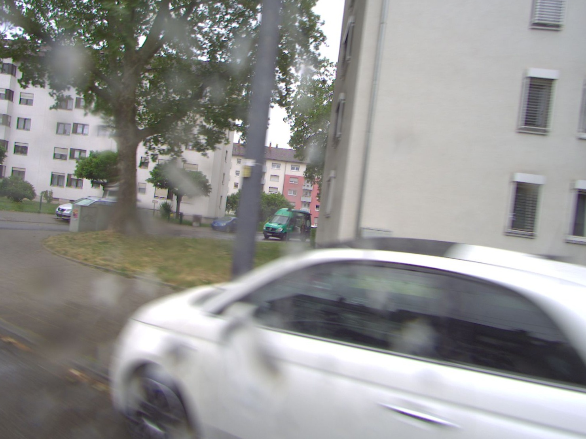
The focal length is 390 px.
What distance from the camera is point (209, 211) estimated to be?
43.6 m

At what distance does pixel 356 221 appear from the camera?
10683 millimetres

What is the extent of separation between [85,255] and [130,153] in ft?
16.7

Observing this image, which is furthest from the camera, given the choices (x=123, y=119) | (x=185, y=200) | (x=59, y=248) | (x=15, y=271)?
(x=185, y=200)

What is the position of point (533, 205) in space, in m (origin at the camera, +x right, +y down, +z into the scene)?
(6.40, -0.36, 10.80)

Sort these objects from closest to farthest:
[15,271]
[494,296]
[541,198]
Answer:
1. [494,296]
2. [15,271]
3. [541,198]

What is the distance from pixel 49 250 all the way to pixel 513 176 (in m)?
12.1

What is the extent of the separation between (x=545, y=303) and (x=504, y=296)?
152 millimetres

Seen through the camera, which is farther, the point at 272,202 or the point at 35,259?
the point at 272,202

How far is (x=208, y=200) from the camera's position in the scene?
42.8 metres

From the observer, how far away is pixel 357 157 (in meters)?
10.7

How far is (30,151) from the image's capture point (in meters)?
42.8

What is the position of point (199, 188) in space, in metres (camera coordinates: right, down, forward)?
(-8.78, -2.80, 36.19)

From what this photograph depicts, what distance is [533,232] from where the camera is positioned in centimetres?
1073

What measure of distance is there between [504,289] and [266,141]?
568 cm

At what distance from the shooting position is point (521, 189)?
11292 mm

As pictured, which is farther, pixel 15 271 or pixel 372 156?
pixel 372 156

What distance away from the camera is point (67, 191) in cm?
4191

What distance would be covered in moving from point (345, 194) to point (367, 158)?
1.08 m

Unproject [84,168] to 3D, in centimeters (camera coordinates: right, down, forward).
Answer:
(-1542, -365, 2816)

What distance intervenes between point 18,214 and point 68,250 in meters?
16.5

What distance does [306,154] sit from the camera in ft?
123

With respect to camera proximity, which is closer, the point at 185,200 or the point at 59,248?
the point at 59,248
